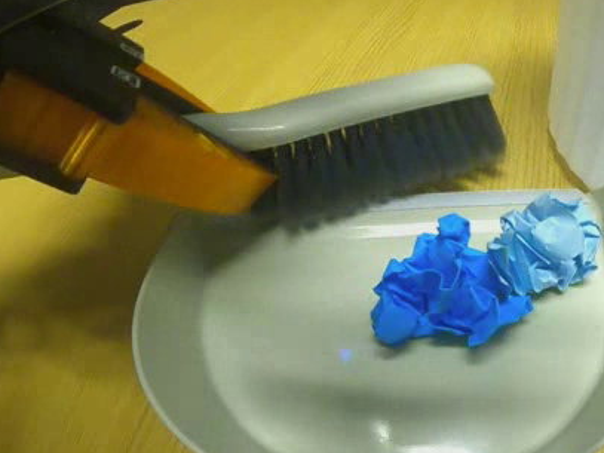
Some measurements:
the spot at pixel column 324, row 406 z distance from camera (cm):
16.7
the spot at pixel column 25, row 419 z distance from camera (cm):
24.4
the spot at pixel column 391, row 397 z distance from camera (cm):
16.4
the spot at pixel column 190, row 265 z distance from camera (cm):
20.8
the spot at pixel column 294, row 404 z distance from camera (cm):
16.9
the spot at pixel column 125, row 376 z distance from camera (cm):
24.5
